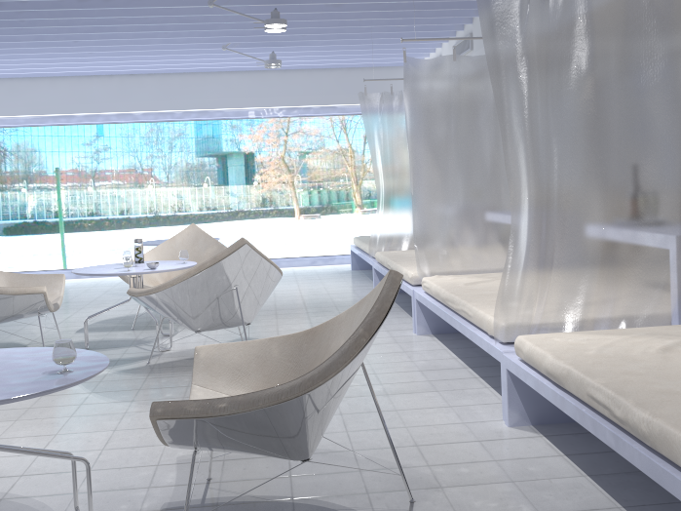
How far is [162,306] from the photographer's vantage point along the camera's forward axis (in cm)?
499

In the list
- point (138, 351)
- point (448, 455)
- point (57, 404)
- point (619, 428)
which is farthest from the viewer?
point (138, 351)

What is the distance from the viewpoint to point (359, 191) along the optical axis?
494 inches

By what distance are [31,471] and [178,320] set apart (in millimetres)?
1765

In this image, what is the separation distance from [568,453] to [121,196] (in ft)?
32.8

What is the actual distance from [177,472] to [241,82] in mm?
7885

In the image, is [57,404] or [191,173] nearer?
[57,404]

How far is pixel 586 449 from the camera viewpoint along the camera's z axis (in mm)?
3275

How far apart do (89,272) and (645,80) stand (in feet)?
11.9

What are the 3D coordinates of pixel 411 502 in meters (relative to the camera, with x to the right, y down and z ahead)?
(0.23, 0.80, 2.83)

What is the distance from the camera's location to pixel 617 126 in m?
3.60

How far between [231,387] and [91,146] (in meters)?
9.85

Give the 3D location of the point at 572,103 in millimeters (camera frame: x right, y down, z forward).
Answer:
(971, -634, 3577)

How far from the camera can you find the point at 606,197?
142 inches

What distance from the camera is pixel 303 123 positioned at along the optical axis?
12.4 meters

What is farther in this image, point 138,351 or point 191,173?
point 191,173

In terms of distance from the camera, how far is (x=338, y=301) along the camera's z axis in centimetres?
759

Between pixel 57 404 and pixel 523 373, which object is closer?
pixel 523 373

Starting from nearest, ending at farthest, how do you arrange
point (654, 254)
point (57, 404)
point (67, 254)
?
point (654, 254) < point (57, 404) < point (67, 254)

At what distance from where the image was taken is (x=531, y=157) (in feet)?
11.6

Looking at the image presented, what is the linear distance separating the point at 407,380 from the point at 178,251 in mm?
3131

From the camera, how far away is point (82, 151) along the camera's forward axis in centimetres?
1217

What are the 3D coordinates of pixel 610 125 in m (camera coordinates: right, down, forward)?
(1.13, -0.55, 3.59)
